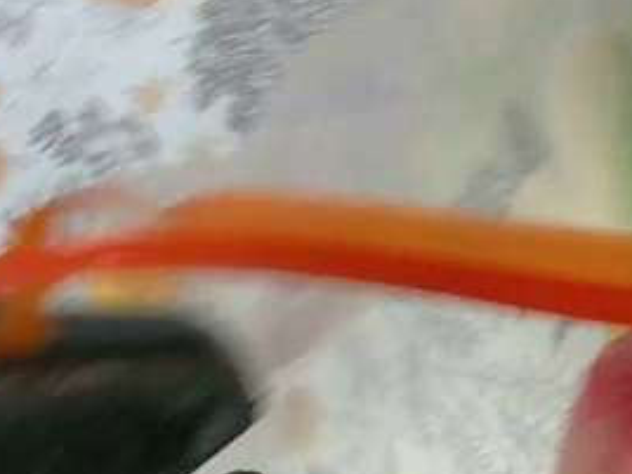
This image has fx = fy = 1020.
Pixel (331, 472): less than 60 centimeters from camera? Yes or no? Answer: yes
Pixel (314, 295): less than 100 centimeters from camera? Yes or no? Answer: yes
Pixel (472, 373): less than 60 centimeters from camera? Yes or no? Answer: yes
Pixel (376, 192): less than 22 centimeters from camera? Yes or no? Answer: no
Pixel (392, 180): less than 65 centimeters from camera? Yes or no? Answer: yes
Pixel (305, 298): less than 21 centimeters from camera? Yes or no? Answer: no
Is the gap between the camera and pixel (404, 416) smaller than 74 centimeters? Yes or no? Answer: yes
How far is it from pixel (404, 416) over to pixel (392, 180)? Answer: approximately 8.9 centimeters
